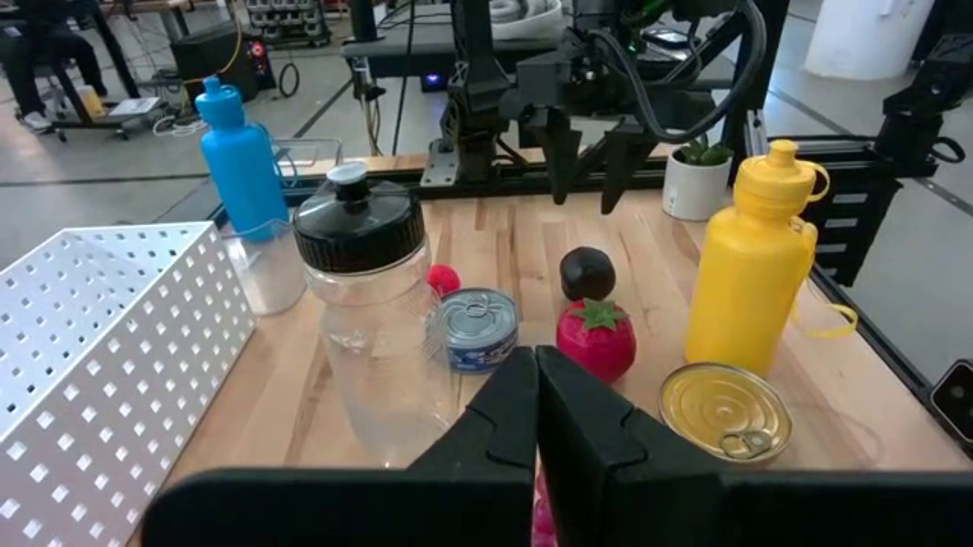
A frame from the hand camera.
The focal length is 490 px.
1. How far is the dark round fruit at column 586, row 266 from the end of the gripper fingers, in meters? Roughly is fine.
0.38 meters
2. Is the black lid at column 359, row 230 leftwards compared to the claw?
yep
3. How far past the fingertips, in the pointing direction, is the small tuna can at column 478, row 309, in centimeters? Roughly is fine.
32 centimeters
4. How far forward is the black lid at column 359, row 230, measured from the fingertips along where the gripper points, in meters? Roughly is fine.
0.13 meters
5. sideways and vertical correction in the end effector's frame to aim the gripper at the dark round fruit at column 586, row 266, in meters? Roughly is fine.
0.08 meters right and 0.10 meters down
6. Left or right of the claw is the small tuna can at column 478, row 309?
left
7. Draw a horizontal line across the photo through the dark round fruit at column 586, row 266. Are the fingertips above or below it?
below
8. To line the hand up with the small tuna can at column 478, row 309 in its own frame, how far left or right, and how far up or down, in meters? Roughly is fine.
0.02 meters left and 0.13 meters down
